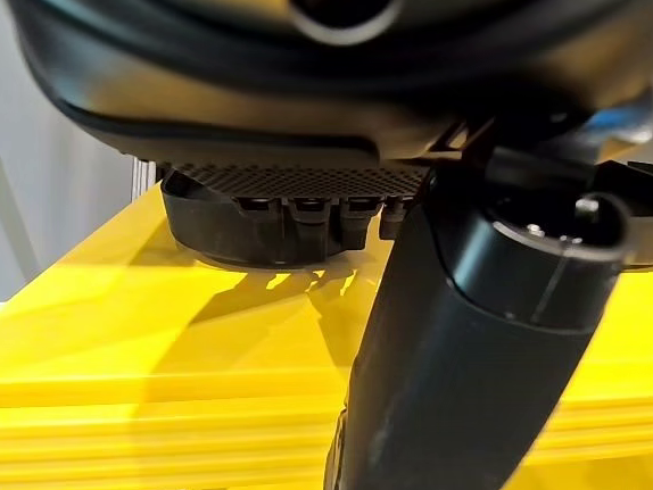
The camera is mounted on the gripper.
(1) Is pixel (255, 254) farther from the camera than pixel (393, 293), or is it the other way around? Answer in a sentence.
Solution: Of the two, pixel (255, 254) and pixel (393, 293), the farther is pixel (255, 254).
(2) For this image, determine the depth of pixel (166, 151). Answer in a sentence.
Solution: Pixel (166, 151) has a depth from the camera of 0.066 metres.
(3) Depth reading at pixel (447, 275)? Answer in a sentence.
Solution: Measured from the camera, pixel (447, 275) is 0.056 metres away.
